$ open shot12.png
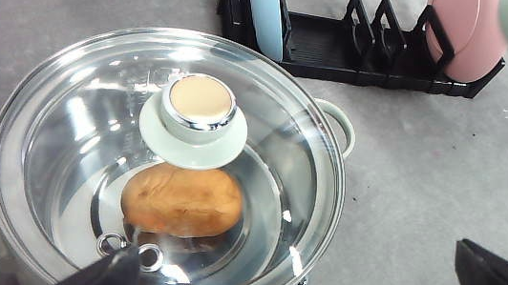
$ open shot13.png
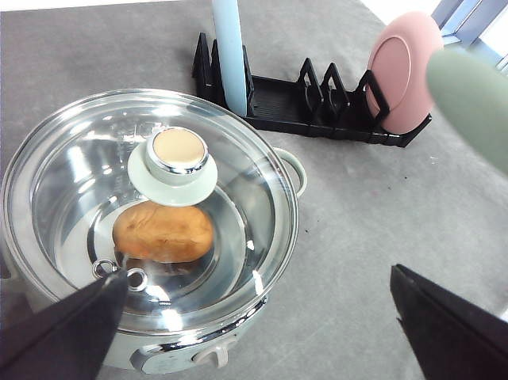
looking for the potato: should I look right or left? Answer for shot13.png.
left

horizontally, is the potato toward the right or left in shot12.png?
left

